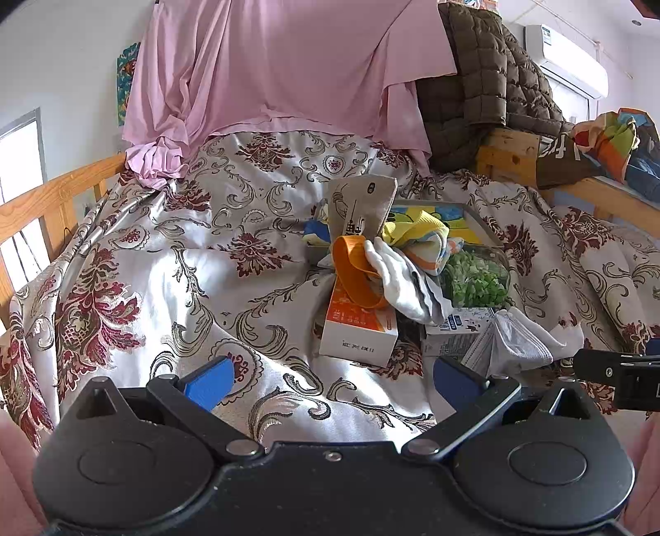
Q1. how far away is the orange-and-white box at 359,330 from the white cloth at 398,271
A rough figure will do.
A1. 7cm

Q2. How far is the floral bedspread at 165,256 away from the yellow striped sock at 424,238? A rough figure will do.
A2. 33cm

Q3. how far between the spot at 460,434 and the beige sock at 362,206
A rough figure will do.
A3. 35cm

Q4. Work out how far the spot at 452,43 is from the orange strap at 350,268. A rough figure will do.
A4. 96cm

Q5. How far is the floral bedspread at 165,256 from where the picture was taken? A rough figure will do.
A5. 35cm

Q6. Estimate depth: the beige sock at 362,206. A rough figure will do.
A6. 39cm

Q7. what's the gap in depth from the orange strap at 350,268 to the spot at 290,148
A rough figure will do.
A7. 47cm

